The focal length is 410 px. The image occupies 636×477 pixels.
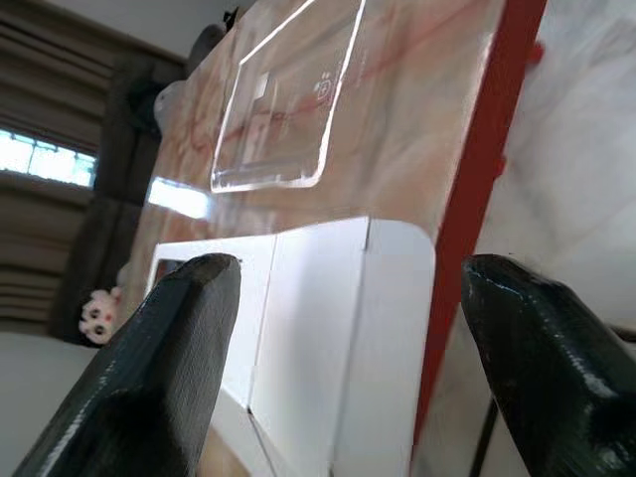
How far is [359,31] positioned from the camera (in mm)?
199

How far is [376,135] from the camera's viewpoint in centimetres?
16.7

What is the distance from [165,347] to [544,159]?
97.2cm

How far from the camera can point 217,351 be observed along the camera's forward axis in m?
0.082

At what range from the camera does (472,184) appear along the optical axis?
0.130m

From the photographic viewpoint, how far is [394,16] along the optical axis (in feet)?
0.580

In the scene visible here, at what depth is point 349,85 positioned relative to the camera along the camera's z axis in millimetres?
195

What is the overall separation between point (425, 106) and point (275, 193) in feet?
0.388

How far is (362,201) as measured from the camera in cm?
16.5

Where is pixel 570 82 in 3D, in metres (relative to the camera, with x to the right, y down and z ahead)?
(0.534, -0.333, 0.850)

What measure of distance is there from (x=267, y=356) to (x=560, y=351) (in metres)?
0.084

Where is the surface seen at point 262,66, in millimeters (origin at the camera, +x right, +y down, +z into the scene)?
(-46, -142, 328)

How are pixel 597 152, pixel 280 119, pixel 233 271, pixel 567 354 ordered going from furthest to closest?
pixel 597 152 → pixel 280 119 → pixel 233 271 → pixel 567 354

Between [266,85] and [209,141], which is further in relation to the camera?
[209,141]

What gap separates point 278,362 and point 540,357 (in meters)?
0.072

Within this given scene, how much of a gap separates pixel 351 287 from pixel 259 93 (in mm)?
254

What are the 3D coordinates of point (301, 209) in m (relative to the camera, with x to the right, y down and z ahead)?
(-0.009, -0.015, 0.206)

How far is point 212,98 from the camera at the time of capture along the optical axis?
0.484 metres

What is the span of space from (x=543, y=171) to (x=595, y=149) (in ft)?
0.332

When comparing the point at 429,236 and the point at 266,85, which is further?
the point at 266,85

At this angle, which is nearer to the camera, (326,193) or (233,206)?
(326,193)

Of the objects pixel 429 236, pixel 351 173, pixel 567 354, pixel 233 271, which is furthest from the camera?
pixel 351 173

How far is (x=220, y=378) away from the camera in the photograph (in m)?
0.085
